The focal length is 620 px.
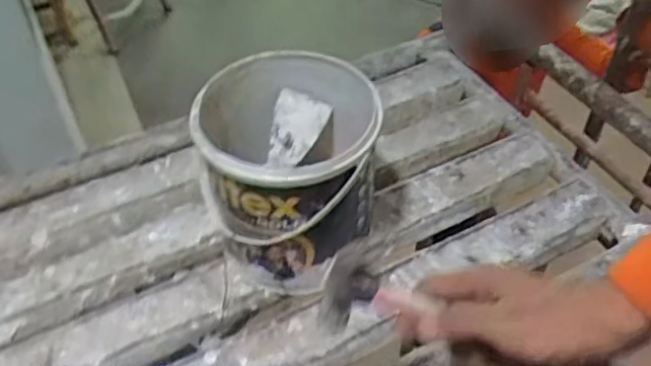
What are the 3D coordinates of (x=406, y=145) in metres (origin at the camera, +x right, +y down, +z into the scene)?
(0.111, -0.051, 0.845)

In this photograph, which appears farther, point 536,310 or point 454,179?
point 454,179

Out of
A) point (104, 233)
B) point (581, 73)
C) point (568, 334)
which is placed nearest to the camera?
point (568, 334)

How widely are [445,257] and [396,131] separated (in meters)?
0.22

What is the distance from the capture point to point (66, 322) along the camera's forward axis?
668 mm

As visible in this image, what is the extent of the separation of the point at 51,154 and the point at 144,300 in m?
1.30

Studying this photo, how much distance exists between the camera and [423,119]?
884mm

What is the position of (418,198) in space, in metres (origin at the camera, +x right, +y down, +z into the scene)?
(0.117, 0.020, 0.776)

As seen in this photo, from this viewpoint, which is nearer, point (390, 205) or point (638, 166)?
point (390, 205)

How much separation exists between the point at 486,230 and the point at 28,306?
52.3cm

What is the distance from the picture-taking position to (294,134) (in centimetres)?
69.4

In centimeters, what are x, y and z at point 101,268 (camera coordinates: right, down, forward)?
(-25.9, 9.9, 71.6)

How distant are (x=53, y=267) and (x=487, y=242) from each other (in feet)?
1.64

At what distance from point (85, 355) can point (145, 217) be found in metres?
0.19

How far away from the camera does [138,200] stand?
78.1cm

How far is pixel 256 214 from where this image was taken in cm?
59.4

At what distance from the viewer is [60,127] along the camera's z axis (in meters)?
1.82

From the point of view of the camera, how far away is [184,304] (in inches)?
26.75

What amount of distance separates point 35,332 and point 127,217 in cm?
17.3

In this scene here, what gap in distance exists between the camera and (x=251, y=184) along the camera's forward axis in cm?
56.0

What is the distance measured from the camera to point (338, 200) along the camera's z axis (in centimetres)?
58.6

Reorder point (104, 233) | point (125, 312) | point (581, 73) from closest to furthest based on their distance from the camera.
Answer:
point (125, 312), point (104, 233), point (581, 73)

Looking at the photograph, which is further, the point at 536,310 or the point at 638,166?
the point at 638,166
